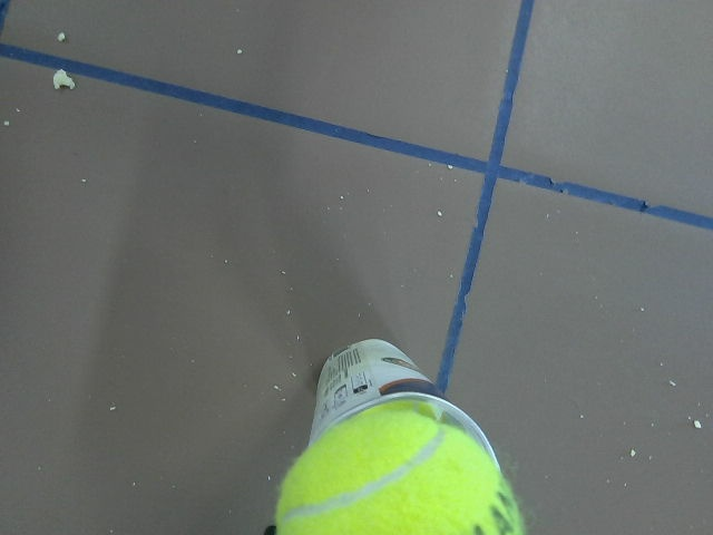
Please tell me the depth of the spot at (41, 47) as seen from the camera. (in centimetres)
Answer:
40.0 centimetres.
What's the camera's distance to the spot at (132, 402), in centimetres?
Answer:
39.9 centimetres.
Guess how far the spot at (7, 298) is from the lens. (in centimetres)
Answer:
39.6 centimetres.
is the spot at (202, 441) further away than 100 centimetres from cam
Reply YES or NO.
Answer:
NO.
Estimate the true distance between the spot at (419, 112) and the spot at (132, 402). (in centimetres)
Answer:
31.9 centimetres.
